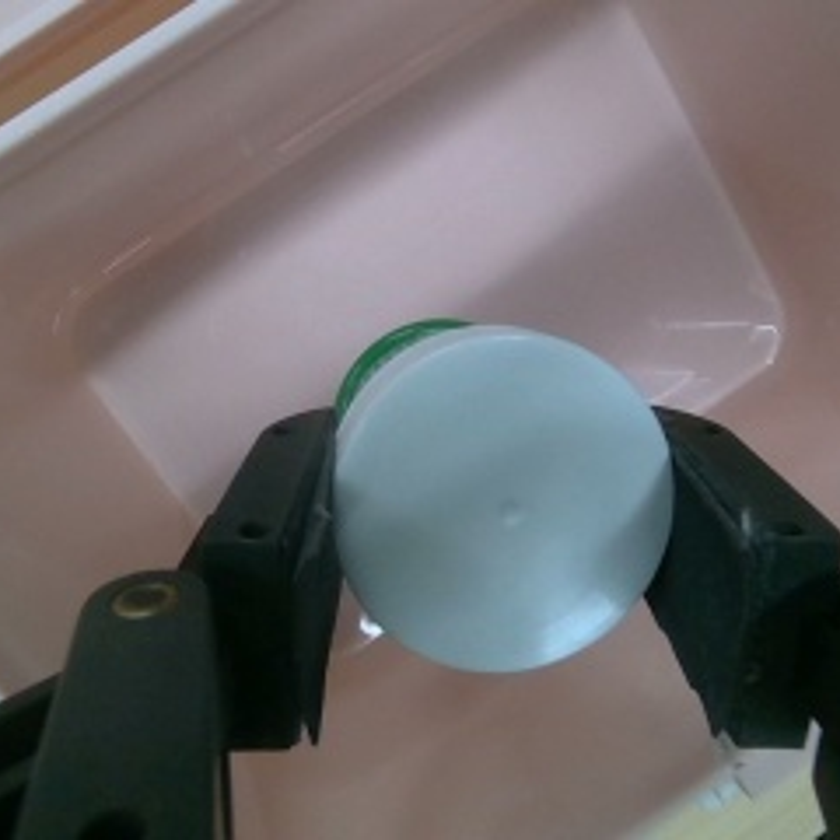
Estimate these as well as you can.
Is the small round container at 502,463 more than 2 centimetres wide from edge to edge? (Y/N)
Y
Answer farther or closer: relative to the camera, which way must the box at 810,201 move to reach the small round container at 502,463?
closer
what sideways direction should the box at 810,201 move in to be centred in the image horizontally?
left
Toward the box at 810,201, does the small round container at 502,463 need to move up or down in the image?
up
